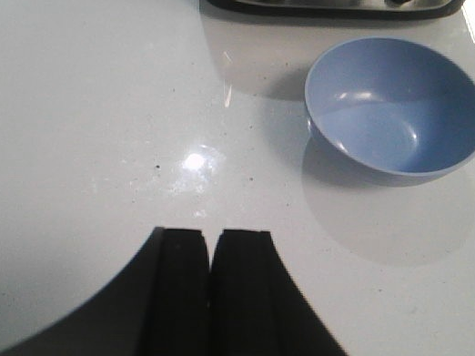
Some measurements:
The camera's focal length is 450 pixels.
The blue bowl less wide than 27 centimetres? Return a boolean.
True
What distance is the blue bowl from the camera at?
39.7 centimetres
